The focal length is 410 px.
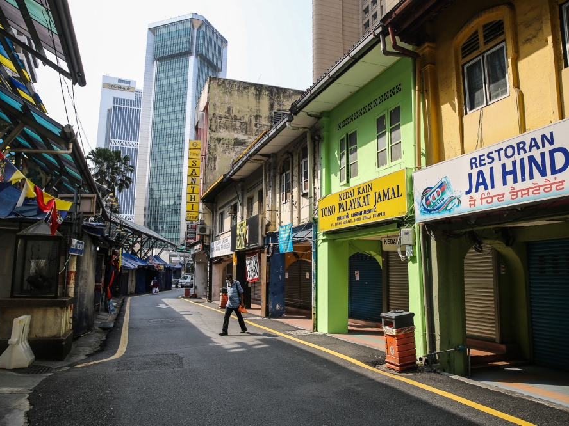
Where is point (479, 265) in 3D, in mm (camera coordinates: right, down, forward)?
(4954, 1326, 10485)

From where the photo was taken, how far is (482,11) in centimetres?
756

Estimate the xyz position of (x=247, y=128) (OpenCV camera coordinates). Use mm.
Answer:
(-2738, -6201, 30176)

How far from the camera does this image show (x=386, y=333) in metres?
8.01

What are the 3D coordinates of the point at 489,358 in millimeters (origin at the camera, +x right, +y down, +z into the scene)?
(4362, 3106, 8798)

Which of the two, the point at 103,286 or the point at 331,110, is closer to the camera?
the point at 331,110

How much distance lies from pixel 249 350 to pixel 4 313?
208 inches

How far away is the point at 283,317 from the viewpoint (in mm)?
17360

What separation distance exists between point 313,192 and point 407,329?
716 cm

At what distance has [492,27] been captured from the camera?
24.9ft

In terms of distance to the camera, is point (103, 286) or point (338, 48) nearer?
point (103, 286)

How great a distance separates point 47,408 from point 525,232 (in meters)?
9.55

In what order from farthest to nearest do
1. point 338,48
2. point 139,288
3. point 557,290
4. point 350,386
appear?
point 338,48, point 139,288, point 557,290, point 350,386

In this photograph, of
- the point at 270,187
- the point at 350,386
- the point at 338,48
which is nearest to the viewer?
the point at 350,386

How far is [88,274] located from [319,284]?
7025 mm

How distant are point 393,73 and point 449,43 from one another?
1.98 meters

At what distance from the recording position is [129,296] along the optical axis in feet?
112

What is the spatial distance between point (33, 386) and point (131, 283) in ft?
108

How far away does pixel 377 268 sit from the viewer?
575 inches

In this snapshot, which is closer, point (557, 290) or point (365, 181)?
point (557, 290)

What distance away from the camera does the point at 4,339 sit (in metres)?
8.47

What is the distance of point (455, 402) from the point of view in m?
5.82

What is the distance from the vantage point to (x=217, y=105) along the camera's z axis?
29320 mm
